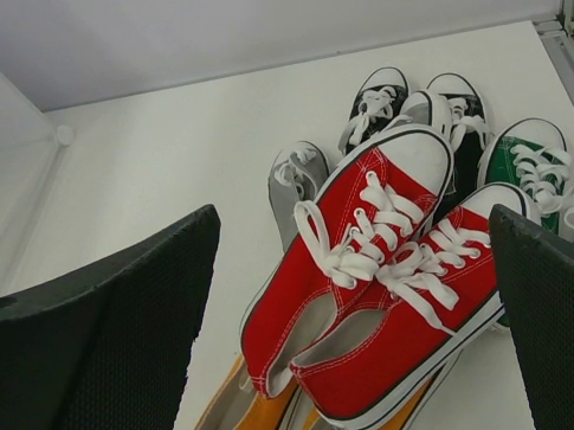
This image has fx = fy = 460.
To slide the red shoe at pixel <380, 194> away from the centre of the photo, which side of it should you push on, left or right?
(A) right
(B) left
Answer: (B)
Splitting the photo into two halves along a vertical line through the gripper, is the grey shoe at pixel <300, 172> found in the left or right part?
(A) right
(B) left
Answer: (B)
